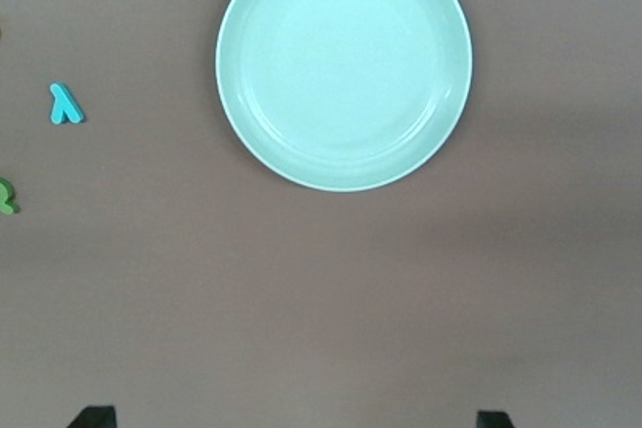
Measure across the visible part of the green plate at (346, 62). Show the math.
True size ≈ 19.9 cm
Edge pixels: (216, 62), (472, 62)
Size in the image = 472 - 216 = 256 px
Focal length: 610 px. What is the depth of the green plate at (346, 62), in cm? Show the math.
Distance = focal length · true size / size in the image = 610 · 19.9 / 256 = 47.4 cm
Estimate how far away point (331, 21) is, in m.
0.478
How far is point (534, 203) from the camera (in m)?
0.543
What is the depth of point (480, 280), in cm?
56.8
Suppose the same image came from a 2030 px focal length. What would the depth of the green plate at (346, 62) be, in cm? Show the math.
Distance = focal length · true size / size in the image = 2030 · 19.9 / 256 = 157.8 cm
